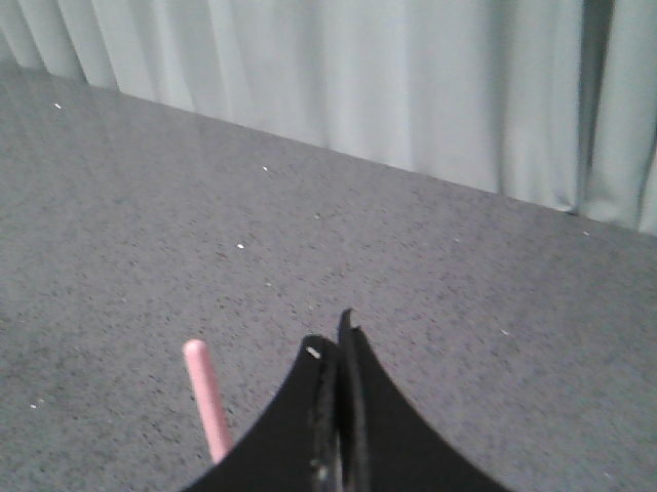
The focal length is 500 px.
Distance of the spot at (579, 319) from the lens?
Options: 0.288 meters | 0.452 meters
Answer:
0.452 meters
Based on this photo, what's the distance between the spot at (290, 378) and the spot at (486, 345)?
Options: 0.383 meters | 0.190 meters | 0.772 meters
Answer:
0.383 meters
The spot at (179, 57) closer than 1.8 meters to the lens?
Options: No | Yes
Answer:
Yes
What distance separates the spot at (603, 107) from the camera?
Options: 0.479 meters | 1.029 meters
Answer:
0.479 meters
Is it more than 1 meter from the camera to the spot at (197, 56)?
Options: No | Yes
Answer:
No
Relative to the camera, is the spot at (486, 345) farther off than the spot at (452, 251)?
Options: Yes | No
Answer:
No
